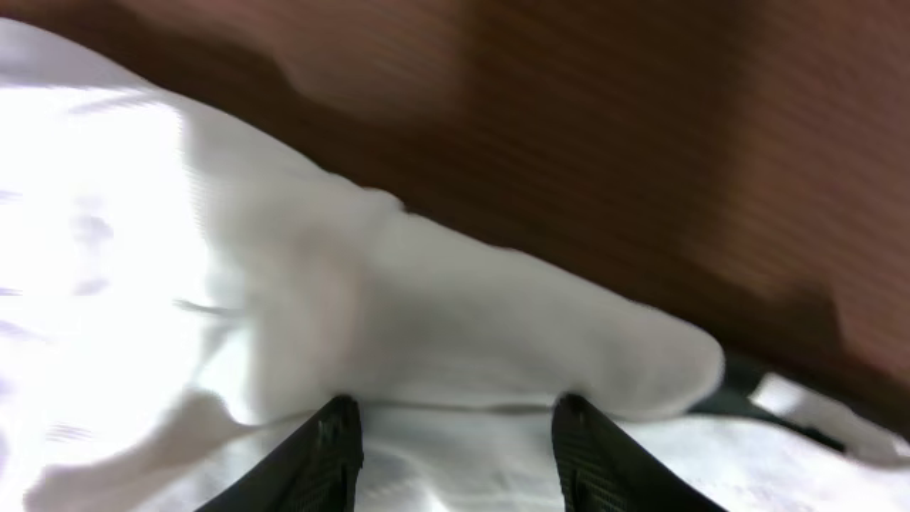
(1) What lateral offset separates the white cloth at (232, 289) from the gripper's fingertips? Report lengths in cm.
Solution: Roughly 4.5 centimeters left for the white cloth.
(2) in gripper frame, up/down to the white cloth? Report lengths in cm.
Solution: 2.5 centimeters up in the tool frame.
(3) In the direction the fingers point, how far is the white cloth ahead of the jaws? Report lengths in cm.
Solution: 1.0 centimeters in the pointing direction.
